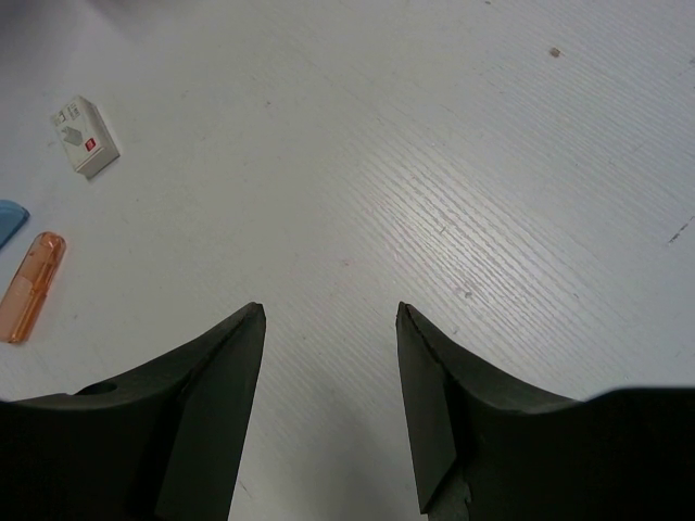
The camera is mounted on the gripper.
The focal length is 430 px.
Along the gripper's pointing direction, the orange marker at (33, 271) lies ahead of the fingertips by 11 centimeters.
The photo places the eraser at (86, 137) at a depth of 31 centimeters.
Relative to the gripper, the eraser at (86, 137) is on the left.
Centering the tool tip on the orange marker at (33, 271) calls for a sideways translation of 23 centimeters left.
